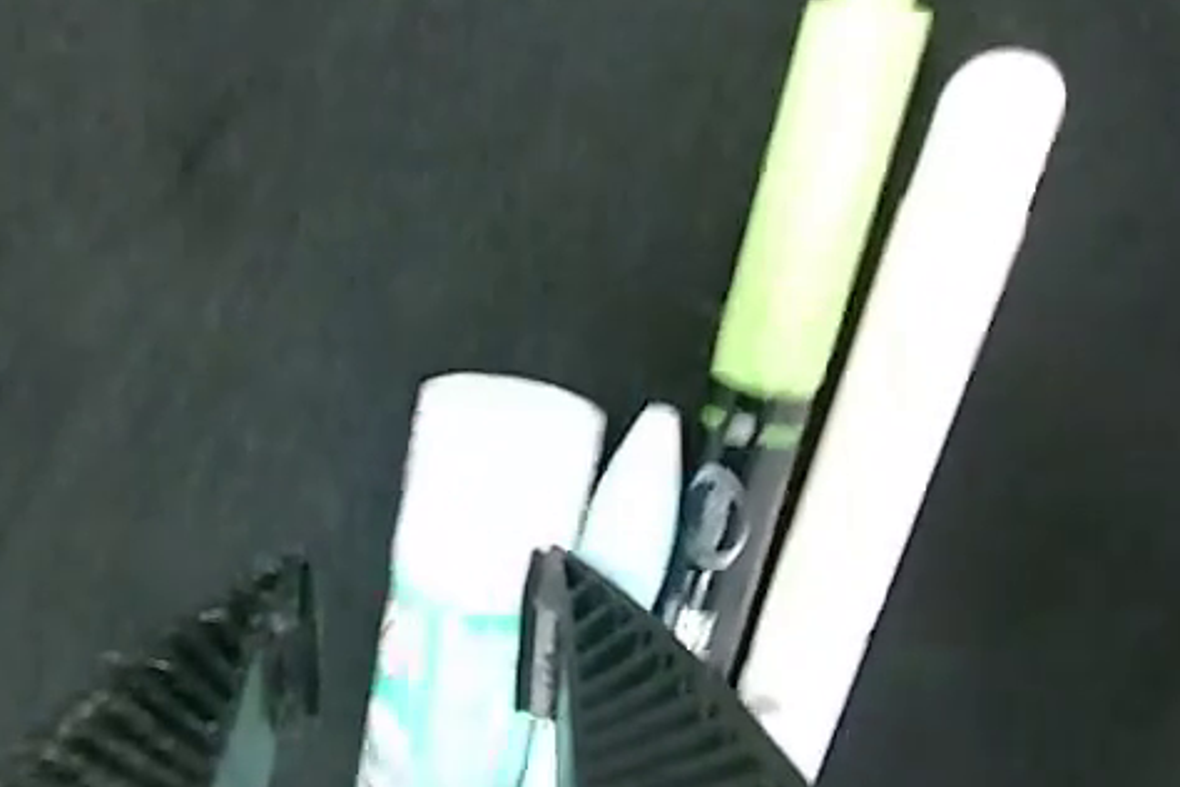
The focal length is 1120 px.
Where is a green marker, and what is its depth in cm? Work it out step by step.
Pixel: (820, 180)
Edges: (728, 301), (838, 333)
Size in pixels = sqrt((838 - 728)**2 + (333 - 301)**2) = 115 px
Actual size ~ 1.2 cm
Distance = focal length * actual size / size in pixels = 1120 * 1.2 / 115 = 11.7 cm
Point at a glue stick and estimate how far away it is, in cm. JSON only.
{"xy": [439, 725], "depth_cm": 12.7}
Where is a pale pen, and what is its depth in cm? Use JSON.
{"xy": [638, 489], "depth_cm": 12.5}
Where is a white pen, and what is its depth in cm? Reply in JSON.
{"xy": [907, 352], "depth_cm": 11.7}
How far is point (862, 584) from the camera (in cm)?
12.5
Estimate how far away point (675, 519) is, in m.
0.128
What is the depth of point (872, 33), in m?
0.109
